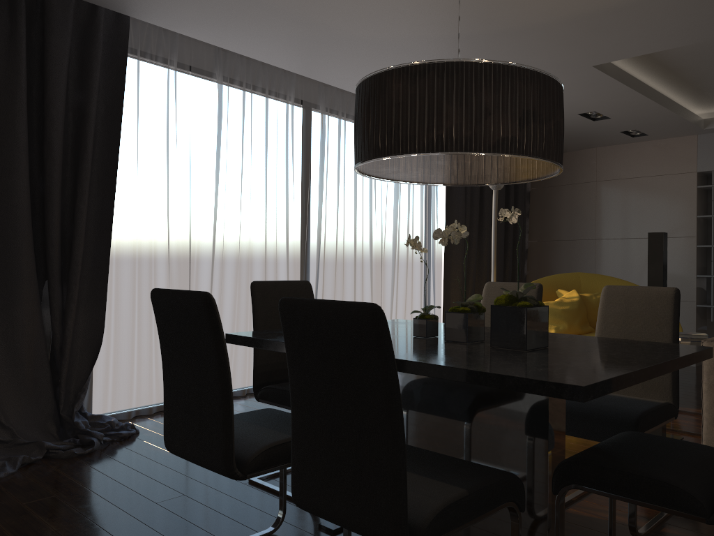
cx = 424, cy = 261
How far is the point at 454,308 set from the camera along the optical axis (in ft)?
7.66

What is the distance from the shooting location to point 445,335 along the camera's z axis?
2.35m

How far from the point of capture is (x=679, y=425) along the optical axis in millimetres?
4116

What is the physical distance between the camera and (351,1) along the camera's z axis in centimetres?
338

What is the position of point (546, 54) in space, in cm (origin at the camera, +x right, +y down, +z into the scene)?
(83, -141, 419)

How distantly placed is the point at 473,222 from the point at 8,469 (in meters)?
5.02

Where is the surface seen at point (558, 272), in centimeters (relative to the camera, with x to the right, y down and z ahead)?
(170, 13, 779)

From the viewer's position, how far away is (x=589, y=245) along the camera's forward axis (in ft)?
24.4

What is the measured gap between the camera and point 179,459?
3.28 meters

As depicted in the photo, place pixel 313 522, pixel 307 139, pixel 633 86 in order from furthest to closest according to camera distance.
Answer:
pixel 307 139 > pixel 633 86 > pixel 313 522

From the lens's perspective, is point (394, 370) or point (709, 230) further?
point (709, 230)

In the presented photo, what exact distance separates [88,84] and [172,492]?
2435 mm

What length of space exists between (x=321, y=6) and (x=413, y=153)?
187cm

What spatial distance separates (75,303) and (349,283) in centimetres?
260

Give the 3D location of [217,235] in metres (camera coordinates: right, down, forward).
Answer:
(-1.58, -0.20, 4.67)

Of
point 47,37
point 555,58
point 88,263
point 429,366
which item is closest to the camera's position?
point 429,366

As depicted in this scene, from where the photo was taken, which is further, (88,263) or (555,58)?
(555,58)

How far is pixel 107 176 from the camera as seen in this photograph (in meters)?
3.82

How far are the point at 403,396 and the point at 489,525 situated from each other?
1.93 ft

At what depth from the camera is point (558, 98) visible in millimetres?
2191

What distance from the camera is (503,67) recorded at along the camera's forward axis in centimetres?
201

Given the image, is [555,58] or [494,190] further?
[494,190]

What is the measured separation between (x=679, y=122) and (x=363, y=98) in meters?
4.82
